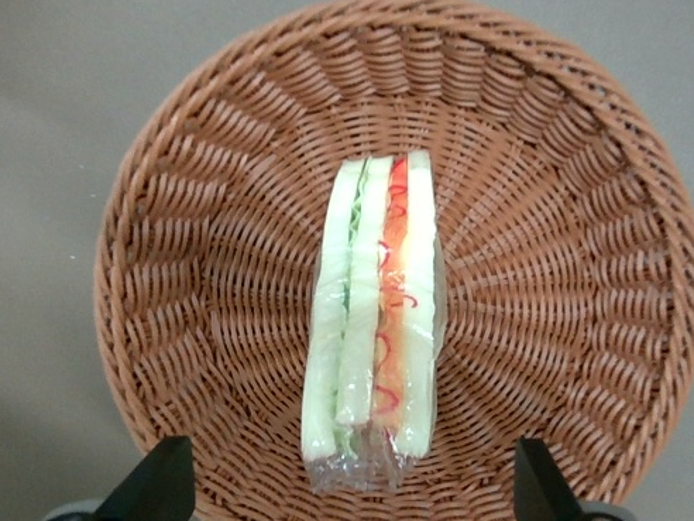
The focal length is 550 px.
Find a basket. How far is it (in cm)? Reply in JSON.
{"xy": [569, 232], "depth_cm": 29.5}
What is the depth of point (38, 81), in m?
0.304
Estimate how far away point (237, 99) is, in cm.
26.0
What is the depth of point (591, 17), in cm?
29.2
